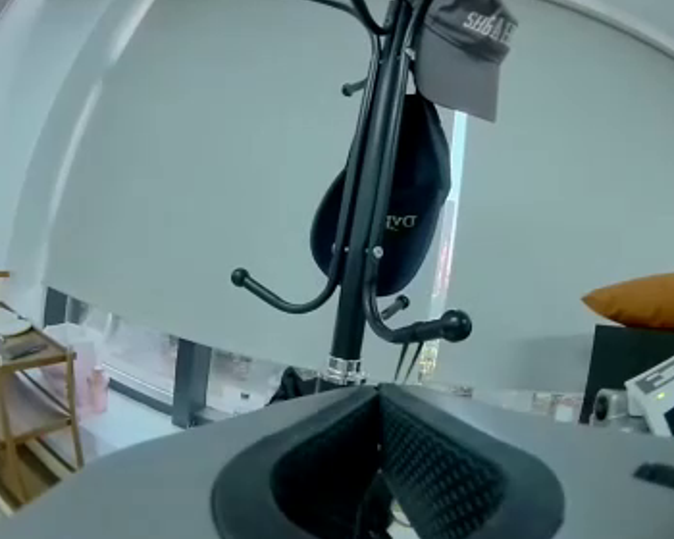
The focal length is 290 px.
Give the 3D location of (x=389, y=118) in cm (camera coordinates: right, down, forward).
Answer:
(5.5, -16.5, 28.7)

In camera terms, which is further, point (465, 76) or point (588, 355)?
point (588, 355)

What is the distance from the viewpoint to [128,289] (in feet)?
3.431

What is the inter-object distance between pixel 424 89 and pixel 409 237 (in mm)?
182

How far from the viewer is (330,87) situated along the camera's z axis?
3.147ft

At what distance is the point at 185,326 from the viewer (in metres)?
0.994

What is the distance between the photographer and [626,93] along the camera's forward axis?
2.540ft

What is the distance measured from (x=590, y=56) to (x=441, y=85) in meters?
1.340

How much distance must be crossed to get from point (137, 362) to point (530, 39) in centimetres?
222.7

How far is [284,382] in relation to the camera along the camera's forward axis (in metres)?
0.862

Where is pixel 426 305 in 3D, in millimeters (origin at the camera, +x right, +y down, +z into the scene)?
(275, 113, 868)

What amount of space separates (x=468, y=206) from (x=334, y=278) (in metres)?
0.738

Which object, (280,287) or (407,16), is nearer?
(407,16)

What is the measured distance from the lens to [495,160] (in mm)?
856

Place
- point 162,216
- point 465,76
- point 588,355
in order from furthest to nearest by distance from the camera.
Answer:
point 162,216
point 588,355
point 465,76

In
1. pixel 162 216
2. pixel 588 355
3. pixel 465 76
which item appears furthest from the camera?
pixel 162 216

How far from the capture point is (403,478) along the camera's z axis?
85 millimetres

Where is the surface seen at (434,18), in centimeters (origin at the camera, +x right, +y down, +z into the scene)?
(10.8, -30.2, 26.4)

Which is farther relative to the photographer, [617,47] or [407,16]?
[617,47]

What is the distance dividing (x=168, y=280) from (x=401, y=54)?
1.044 m

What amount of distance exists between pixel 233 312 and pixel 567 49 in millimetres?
1741

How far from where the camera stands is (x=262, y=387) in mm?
1048

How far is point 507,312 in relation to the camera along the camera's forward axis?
82.5 centimetres
